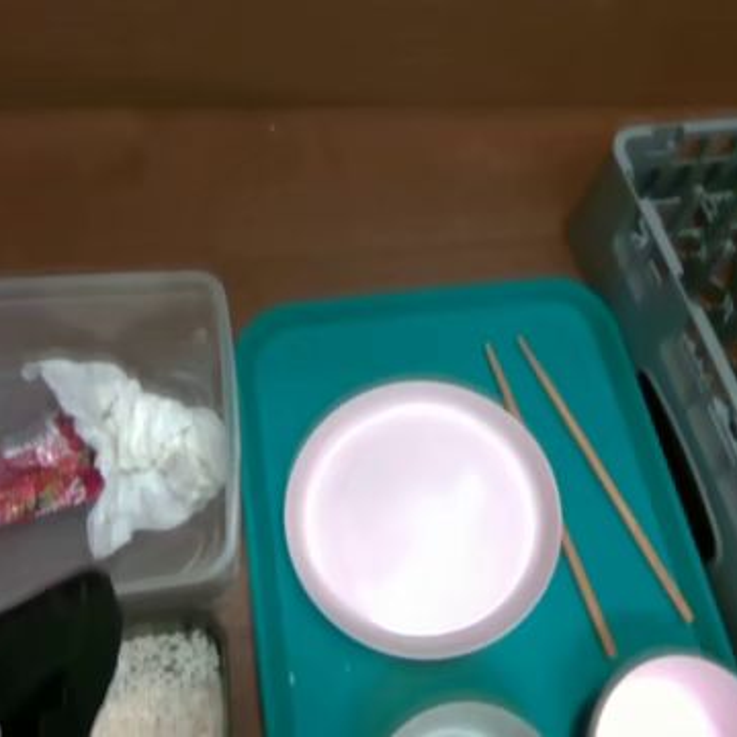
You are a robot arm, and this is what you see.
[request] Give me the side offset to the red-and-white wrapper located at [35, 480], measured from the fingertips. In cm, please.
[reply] About 25.1 centimetres to the left.
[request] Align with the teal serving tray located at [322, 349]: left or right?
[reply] Hmm, left.
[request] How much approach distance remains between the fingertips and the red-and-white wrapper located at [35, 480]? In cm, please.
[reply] Still 26.6 centimetres.
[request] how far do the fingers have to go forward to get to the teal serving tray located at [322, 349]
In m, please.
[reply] 0.391 metres from the fingertips.
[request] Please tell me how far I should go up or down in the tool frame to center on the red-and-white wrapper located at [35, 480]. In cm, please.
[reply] Move the gripper 16.9 centimetres down.
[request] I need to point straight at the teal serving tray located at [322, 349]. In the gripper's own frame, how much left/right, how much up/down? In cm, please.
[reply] It's 9.0 centimetres to the left and 13.6 centimetres down in the gripper's frame.
